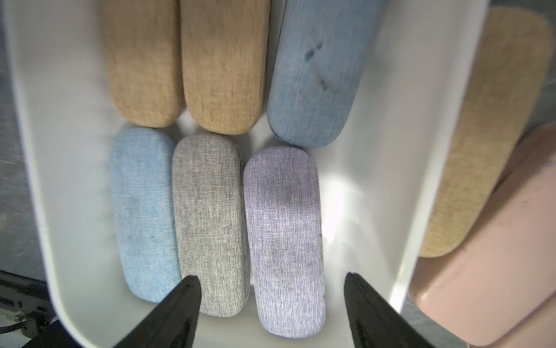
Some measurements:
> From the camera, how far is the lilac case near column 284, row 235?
Around 151 millimetres.
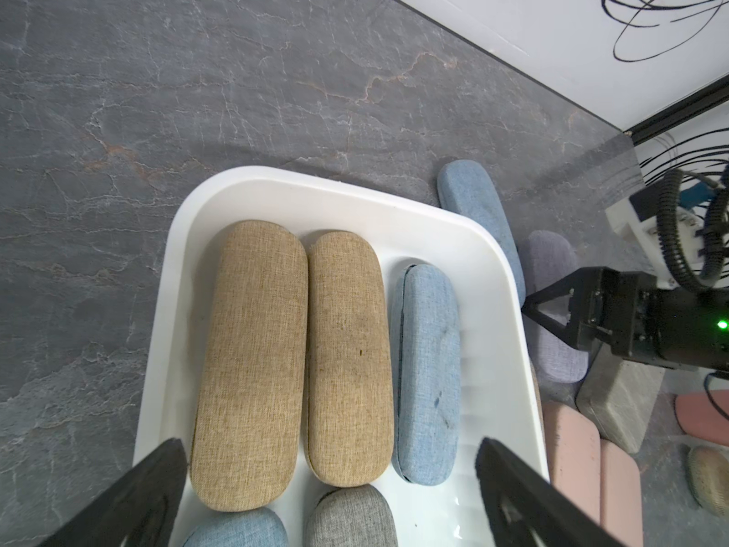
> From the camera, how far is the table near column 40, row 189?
Around 169 millimetres.
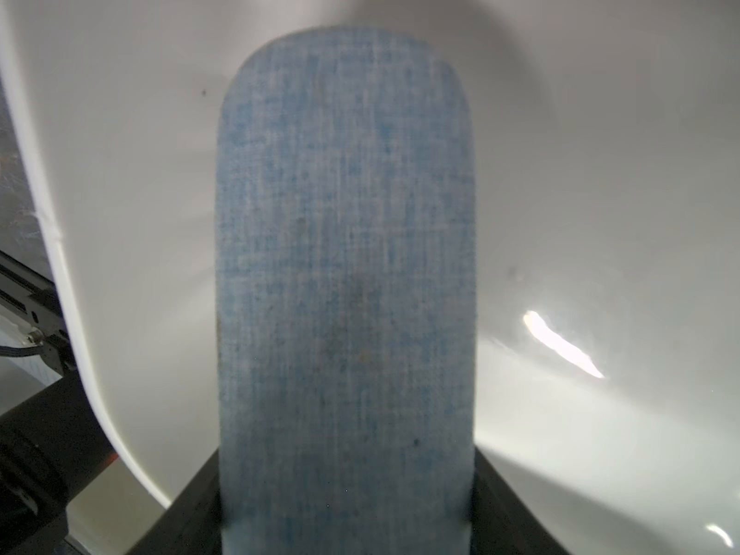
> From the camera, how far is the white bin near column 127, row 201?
Around 86 millimetres.
